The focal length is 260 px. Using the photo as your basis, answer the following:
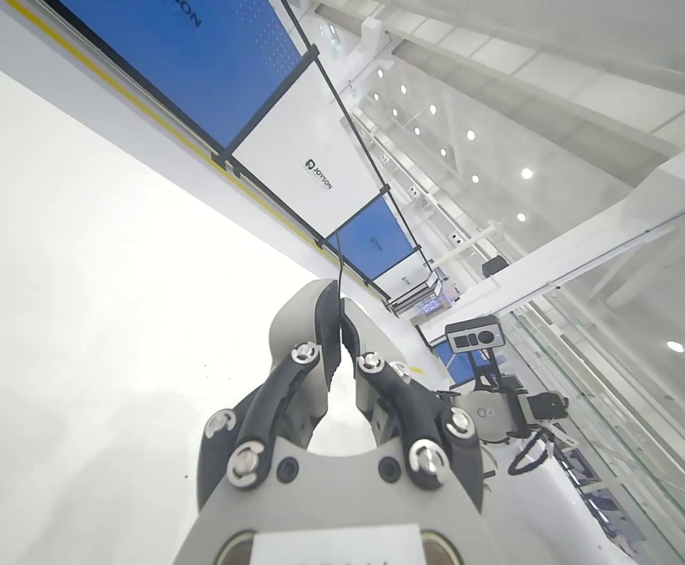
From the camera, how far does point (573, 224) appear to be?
3301 mm

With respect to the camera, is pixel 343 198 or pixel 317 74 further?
pixel 343 198

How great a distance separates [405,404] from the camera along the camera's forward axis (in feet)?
0.243

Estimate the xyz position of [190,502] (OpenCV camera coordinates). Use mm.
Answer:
(-108, 147, 172)

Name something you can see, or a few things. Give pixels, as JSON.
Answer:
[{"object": "zip tie", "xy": [341, 257]}]

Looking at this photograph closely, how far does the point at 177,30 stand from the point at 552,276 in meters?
4.065

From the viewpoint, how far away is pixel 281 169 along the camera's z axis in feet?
7.019

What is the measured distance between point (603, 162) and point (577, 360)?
113.32 inches

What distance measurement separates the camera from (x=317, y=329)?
0.107 metres

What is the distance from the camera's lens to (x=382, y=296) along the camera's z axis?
13.101 feet

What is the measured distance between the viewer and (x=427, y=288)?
3.727m

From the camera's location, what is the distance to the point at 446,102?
13.686 feet

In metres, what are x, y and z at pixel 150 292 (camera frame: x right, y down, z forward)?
(-0.185, -0.007, 0.236)

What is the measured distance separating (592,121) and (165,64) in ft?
13.087

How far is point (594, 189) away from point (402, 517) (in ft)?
14.676

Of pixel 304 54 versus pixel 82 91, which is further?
pixel 304 54

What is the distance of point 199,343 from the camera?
0.252 meters

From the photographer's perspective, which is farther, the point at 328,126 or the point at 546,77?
the point at 546,77
